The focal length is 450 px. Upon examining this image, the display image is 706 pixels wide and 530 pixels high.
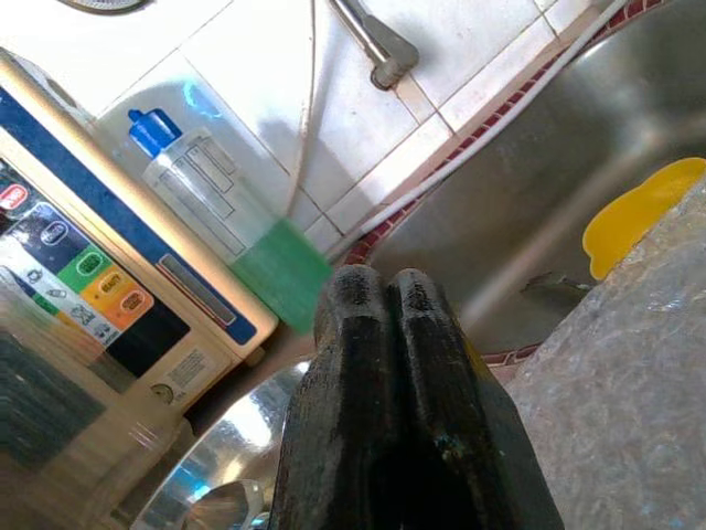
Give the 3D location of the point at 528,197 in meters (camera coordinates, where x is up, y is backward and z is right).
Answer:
(0.081, -0.492, 0.192)

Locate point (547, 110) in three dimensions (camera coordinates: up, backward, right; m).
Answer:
(0.175, -0.482, 0.210)

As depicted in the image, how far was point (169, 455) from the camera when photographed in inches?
11.73

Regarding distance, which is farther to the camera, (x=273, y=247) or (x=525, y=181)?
(x=525, y=181)

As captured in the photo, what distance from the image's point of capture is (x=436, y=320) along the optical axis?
2.90 inches

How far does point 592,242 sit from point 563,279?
57mm

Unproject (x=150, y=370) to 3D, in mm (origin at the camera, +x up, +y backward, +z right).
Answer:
(-76, -333, -156)

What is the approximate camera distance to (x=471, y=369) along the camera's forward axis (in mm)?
66

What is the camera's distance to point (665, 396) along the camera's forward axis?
0.11 metres

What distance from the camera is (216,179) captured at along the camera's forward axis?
0.32 metres

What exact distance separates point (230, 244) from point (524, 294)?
11.69 inches

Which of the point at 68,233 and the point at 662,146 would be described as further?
the point at 662,146

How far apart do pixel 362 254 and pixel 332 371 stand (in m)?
0.39

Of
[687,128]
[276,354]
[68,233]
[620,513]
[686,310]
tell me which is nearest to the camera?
[620,513]

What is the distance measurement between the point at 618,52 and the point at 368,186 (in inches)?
11.97

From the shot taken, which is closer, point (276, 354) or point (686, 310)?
point (686, 310)

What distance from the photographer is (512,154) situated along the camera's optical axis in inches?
18.95

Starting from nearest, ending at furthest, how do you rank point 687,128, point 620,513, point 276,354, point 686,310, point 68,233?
1. point 620,513
2. point 686,310
3. point 68,233
4. point 276,354
5. point 687,128

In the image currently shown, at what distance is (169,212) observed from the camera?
32.3 centimetres

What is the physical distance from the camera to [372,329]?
0.07m

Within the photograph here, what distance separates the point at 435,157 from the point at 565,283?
21.3cm

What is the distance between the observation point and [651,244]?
5.51 inches

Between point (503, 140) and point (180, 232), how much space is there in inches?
13.59
